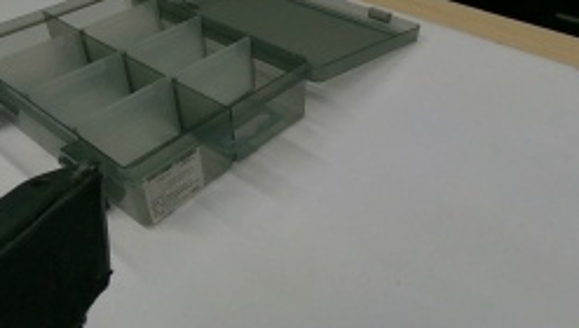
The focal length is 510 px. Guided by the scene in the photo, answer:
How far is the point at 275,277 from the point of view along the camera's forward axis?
234 millimetres

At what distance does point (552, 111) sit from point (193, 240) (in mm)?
238

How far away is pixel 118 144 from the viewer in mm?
280

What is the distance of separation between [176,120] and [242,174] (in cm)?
5.5

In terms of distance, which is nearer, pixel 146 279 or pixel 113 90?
pixel 146 279

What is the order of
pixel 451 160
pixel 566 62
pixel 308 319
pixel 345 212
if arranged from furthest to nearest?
pixel 566 62
pixel 451 160
pixel 345 212
pixel 308 319

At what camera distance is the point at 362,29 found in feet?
1.35

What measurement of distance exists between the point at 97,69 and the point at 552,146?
0.27m

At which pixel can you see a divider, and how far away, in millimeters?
(113, 71), 315 millimeters

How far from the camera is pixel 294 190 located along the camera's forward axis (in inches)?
10.90

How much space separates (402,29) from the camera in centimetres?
40.9

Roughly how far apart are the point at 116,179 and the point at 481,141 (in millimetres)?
207

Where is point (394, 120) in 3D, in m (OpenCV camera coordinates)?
(0.067, -0.028, 0.321)

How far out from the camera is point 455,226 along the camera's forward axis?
0.827 ft

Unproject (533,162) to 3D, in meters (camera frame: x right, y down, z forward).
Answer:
(0.138, -0.001, 0.285)

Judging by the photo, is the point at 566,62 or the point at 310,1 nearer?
the point at 566,62

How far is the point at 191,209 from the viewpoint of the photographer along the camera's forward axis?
0.884 ft

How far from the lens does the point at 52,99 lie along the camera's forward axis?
0.957 feet
